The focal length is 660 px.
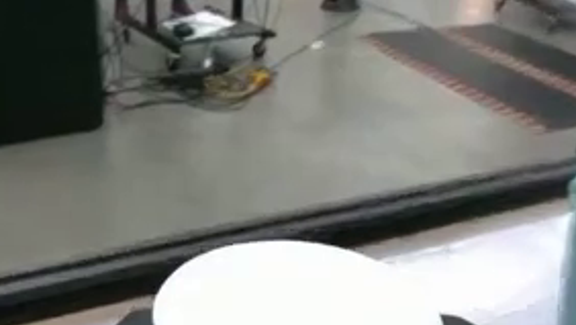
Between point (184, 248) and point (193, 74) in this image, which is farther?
point (193, 74)

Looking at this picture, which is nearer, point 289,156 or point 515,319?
point 515,319

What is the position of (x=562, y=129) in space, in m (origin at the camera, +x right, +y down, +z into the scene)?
(1.104, -0.125, 2.786)

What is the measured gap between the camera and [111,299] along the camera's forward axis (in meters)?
0.303

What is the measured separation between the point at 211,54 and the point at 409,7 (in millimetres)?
1707

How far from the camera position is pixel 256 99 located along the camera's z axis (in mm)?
2917

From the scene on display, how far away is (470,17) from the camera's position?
13.992ft

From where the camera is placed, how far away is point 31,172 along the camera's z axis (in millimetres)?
2214

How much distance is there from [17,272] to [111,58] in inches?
120.68

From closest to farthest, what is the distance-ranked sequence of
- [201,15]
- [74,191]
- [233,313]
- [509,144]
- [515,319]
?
[233,313], [515,319], [74,191], [509,144], [201,15]

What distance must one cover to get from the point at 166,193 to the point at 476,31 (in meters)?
2.498

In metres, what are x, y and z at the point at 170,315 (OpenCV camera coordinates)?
(-0.018, 0.023, 0.098)

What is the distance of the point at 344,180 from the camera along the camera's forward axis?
2.297m

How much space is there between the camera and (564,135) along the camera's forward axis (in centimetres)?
272.2

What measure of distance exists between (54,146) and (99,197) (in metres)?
0.445

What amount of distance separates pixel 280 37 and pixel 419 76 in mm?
857

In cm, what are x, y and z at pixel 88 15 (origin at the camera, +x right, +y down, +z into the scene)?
(-73.6, -53.7, 244.1)

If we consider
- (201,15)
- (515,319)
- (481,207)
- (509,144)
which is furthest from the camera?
(201,15)

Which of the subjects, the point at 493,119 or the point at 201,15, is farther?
the point at 201,15

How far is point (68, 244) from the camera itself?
6.043 feet

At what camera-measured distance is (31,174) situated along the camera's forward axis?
221.3cm

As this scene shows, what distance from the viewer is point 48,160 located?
7.591 feet

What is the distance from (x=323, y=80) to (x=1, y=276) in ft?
9.597
